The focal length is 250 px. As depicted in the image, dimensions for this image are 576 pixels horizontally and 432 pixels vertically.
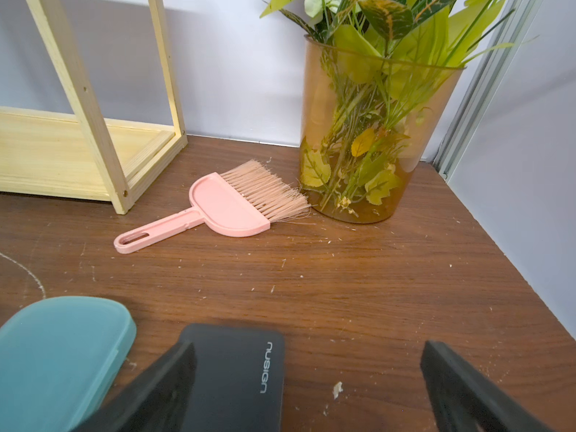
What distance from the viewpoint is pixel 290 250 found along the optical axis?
269mm

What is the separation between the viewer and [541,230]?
0.312 meters

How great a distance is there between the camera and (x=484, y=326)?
21.3 cm

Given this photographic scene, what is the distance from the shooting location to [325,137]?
0.882ft

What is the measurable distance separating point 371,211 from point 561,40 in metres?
0.323

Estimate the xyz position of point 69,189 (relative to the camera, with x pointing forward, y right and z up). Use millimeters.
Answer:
(261, -224, 25)

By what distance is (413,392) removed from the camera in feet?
0.557

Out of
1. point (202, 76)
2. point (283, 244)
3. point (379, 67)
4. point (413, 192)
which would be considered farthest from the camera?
point (202, 76)

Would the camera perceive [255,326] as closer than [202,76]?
Yes

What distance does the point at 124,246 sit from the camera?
0.812 ft

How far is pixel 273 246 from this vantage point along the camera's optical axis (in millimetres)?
271

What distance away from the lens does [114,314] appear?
18.3 centimetres

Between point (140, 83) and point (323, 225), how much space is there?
15.41 inches

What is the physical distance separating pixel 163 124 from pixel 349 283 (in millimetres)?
431

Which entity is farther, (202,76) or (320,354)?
(202,76)

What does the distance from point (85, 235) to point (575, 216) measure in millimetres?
553

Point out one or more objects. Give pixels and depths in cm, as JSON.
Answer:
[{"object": "black case", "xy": [241, 376], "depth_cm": 15.1}, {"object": "pink hand brush", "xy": [225, 206], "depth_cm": 30.8}]

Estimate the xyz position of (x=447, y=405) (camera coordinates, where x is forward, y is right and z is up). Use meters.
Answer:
(0.079, 0.053, -0.058)
